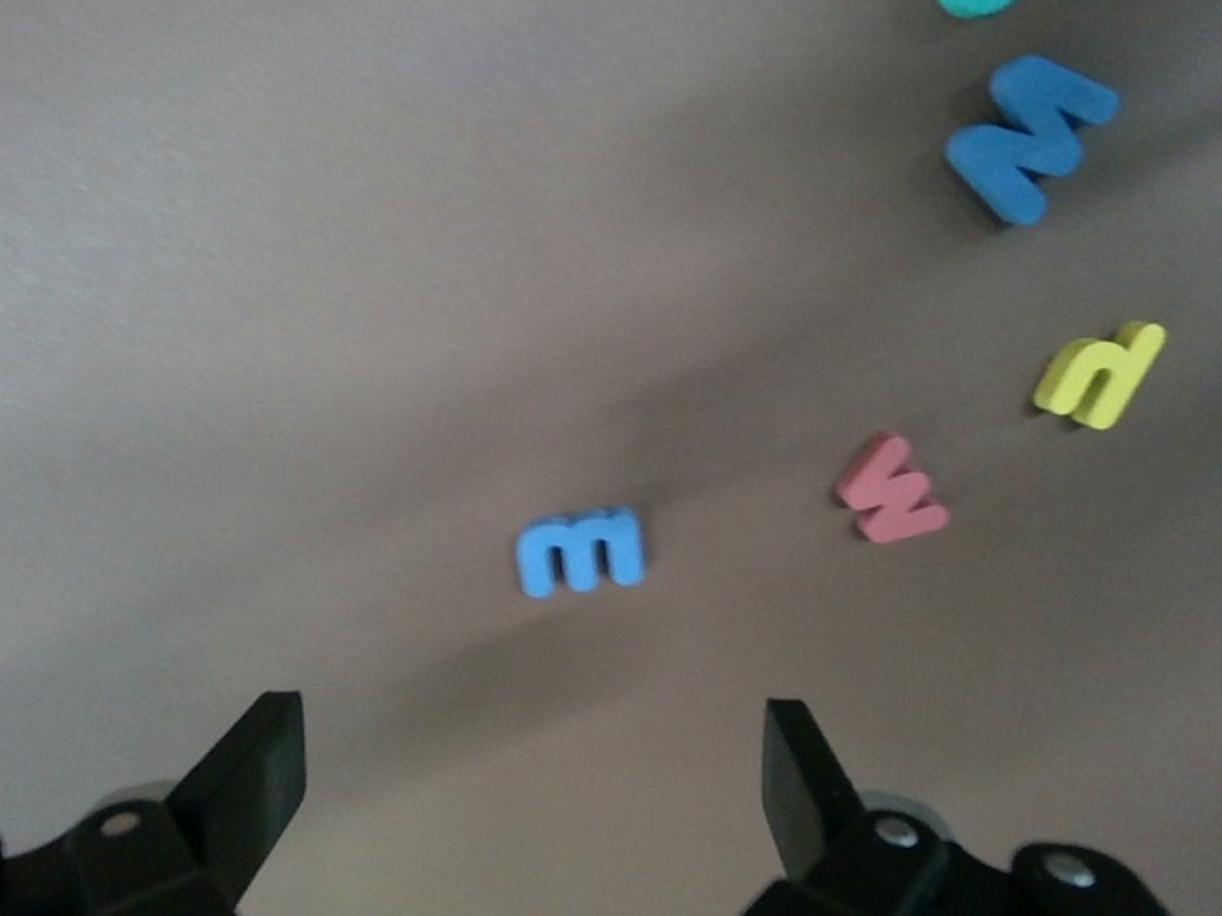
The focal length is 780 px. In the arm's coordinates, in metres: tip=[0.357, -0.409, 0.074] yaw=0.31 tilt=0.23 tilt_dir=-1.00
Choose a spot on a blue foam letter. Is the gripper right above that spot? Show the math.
Blue foam letter: pixel (1045, 99)
Going straight down, the gripper lands at: (534, 566)
Gap right in the image ≈ 0.140 m
Gap up in the image ≈ 0.130 m
Image right, in the arm's axes = (cos(yaw), sin(yaw)) = (cos(0.31), sin(0.31)) = (0.952, 0.305)
Image up, in the arm's axes = (-sin(yaw), cos(yaw)) = (-0.305, 0.952)
Move = gap right * image right + gap up * image up = 0.140 * (0.952, 0.305) + 0.130 * (-0.305, 0.952) = (0.094, 0.166) m
Target = tip + move = (0.357, -0.409) + (0.094, 0.166) = (0.451, -0.243) m
Distance to move = sqrt(0.094^2 + 0.166^2) = 0.191 m
Lined up (within 0.02 m)? 0.191 >= 0.02, so no
